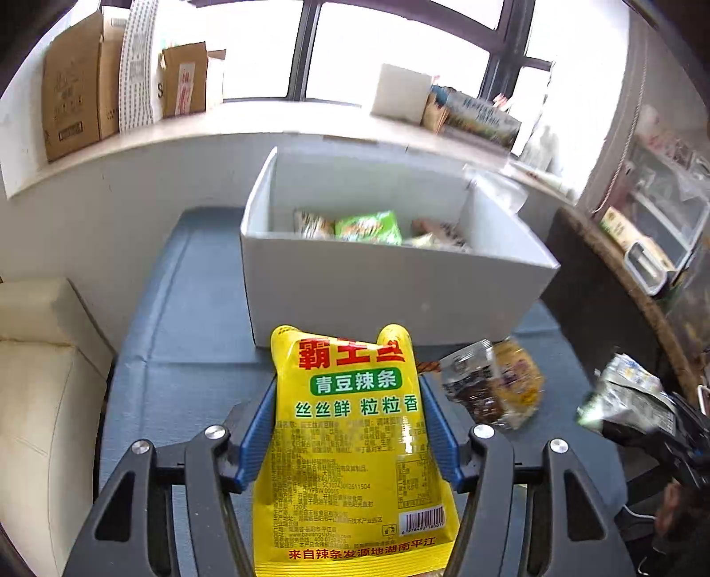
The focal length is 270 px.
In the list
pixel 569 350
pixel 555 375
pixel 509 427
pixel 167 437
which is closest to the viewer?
pixel 167 437

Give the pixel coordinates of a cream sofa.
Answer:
(40, 399)

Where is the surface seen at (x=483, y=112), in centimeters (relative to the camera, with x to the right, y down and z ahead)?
(39.7, -58.6, 58.7)

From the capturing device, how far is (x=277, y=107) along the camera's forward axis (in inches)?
22.35

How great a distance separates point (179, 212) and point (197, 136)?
0.141 m

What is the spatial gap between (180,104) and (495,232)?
2.515 ft

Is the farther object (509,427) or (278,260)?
(509,427)

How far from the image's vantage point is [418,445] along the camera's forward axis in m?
0.087

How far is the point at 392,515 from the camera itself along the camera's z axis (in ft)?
0.238

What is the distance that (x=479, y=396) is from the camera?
21.7 centimetres

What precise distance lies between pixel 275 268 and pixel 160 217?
38.1cm

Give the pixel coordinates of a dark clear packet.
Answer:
(479, 391)

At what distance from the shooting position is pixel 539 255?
23.8 centimetres

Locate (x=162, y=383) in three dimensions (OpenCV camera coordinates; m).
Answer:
(-0.164, 0.066, 0.190)

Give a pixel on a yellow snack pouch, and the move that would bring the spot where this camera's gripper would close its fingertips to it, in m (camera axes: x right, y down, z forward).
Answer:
(355, 448), offset (0.002, 0.016, -0.042)

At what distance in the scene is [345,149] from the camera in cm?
38.0

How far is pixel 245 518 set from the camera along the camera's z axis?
0.450 feet

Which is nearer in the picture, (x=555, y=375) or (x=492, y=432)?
(x=492, y=432)

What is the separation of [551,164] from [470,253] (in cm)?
76.6

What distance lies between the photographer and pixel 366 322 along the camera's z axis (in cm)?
22.9

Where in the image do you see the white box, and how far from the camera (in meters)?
[391, 297], 0.210 meters
